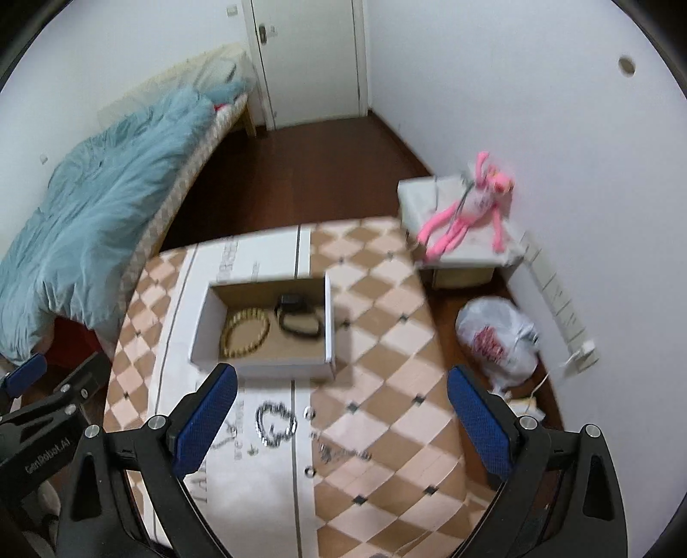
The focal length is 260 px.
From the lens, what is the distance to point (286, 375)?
0.314 meters

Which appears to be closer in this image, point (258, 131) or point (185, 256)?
point (185, 256)

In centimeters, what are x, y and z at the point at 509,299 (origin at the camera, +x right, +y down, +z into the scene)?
(58.8, 2.9, 79.4)

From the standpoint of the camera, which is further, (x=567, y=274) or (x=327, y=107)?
(x=327, y=107)

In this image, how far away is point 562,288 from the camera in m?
0.531

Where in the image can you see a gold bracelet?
(245, 333)

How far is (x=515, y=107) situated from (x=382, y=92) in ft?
4.739

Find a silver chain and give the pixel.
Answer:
[275, 423]

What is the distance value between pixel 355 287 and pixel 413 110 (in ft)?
4.380

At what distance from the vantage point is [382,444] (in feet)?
0.897

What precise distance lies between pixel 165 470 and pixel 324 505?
0.908 ft

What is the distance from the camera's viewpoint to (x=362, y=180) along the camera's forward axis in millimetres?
1374

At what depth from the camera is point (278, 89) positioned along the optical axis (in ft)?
5.599

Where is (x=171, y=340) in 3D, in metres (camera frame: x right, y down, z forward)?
(-0.285, 0.081, 0.372)

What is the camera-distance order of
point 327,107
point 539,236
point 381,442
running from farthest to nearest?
point 327,107 > point 539,236 > point 381,442

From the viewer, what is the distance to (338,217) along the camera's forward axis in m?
1.200

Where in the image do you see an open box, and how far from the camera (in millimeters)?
(329, 318), 299 millimeters

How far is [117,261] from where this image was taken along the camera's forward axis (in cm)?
43.1

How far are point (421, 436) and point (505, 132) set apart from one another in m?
0.848

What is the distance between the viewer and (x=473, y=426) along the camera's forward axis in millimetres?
80
